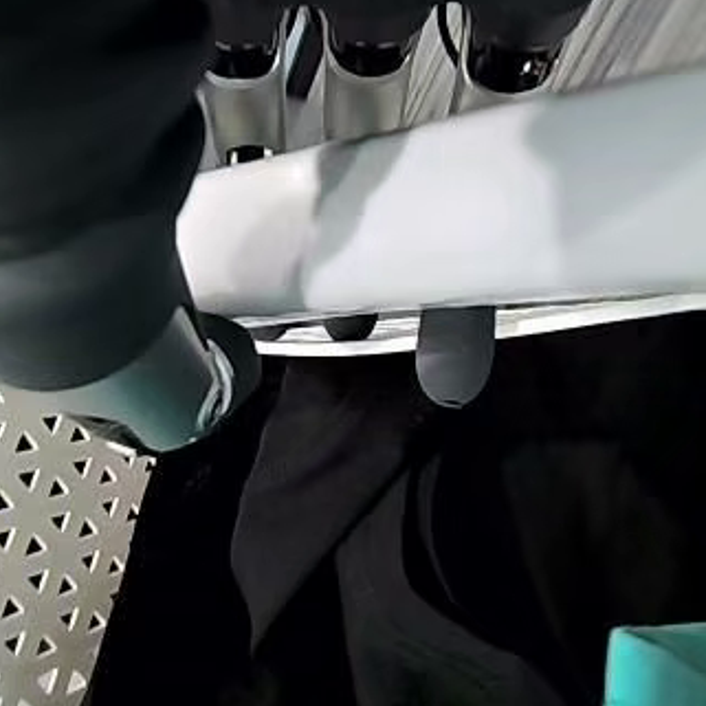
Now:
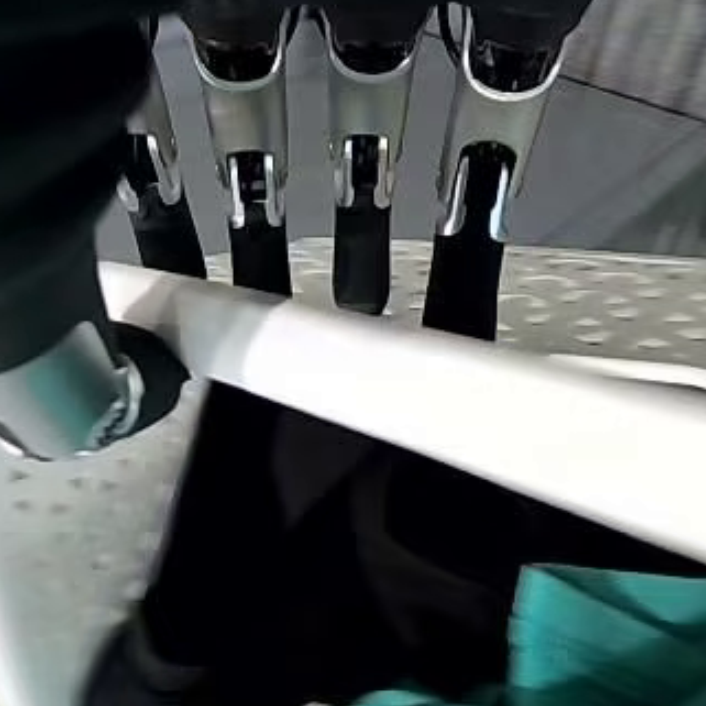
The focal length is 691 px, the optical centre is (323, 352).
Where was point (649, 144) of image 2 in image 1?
hidden
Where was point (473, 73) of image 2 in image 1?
on the gripper
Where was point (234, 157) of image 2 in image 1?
on the gripper
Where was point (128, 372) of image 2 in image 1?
on the gripper
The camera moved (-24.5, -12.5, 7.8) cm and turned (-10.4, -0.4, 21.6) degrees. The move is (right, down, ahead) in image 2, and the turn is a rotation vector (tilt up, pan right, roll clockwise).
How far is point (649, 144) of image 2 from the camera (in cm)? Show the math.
Same point in image 1: hidden, so can't triangulate
Depth ~ 61.4 cm
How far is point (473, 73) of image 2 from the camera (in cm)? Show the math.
Same point in image 1: it moves with the camera, so can't triangulate
Depth ~ 11.7 cm
